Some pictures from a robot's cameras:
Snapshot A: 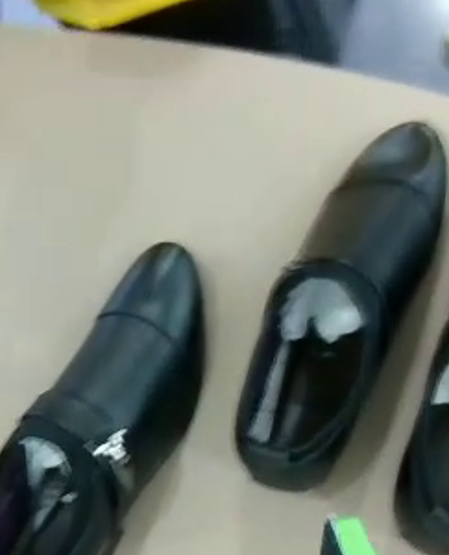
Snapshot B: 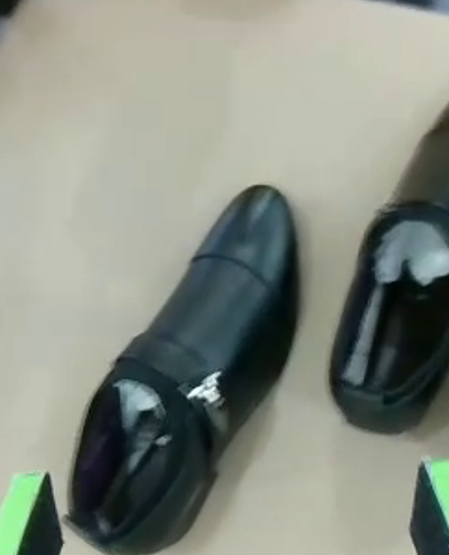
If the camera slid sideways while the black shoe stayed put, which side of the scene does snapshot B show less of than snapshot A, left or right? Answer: Right
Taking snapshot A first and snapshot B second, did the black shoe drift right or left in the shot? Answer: Right
